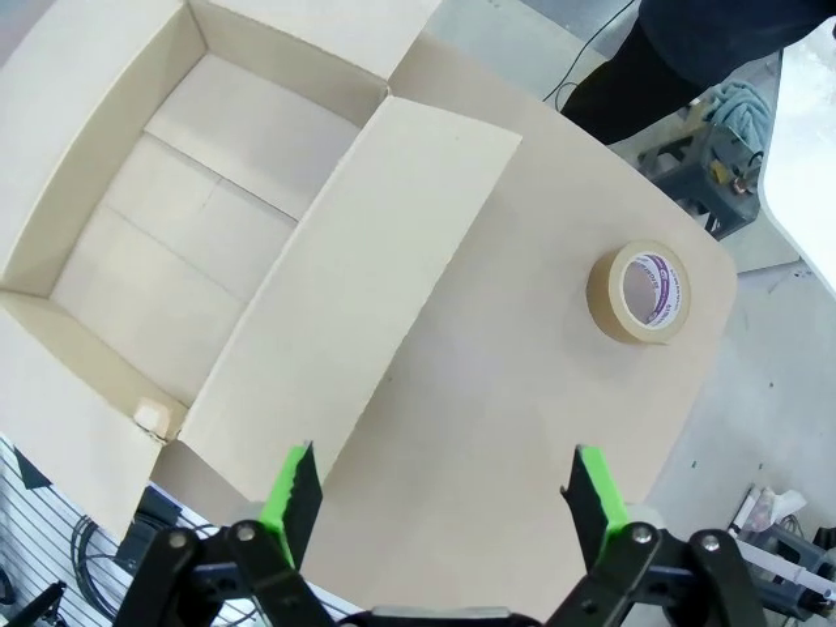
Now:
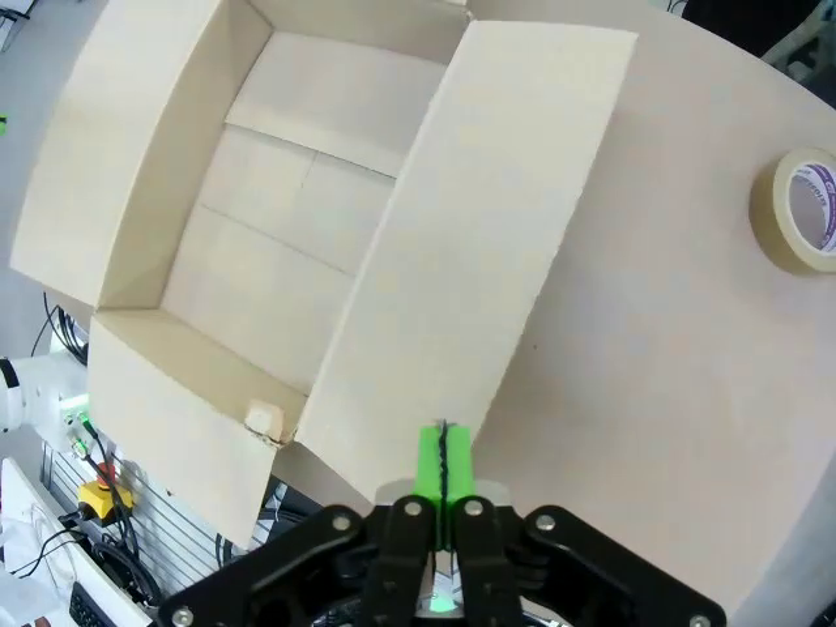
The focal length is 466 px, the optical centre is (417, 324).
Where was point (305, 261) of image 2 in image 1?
[195, 277]
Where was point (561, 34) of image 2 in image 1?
[461, 127]
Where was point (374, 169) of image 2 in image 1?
[271, 204]
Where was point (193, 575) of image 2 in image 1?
[45, 573]
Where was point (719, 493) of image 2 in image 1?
[542, 517]
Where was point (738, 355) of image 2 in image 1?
[564, 403]
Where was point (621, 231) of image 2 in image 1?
[474, 291]
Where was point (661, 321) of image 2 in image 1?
[499, 369]
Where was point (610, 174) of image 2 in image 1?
[473, 242]
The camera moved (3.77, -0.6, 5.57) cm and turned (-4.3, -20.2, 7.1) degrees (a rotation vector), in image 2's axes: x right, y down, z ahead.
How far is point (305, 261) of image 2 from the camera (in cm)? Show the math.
Same point in image 1: (195, 277)
Lens distortion: too large to triangulate
Depth by eye ≈ 43.2 cm
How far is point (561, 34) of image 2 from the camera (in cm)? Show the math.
Same point in image 1: (461, 127)
Lens distortion: too large to triangulate
Depth by eye ≈ 24.8 cm
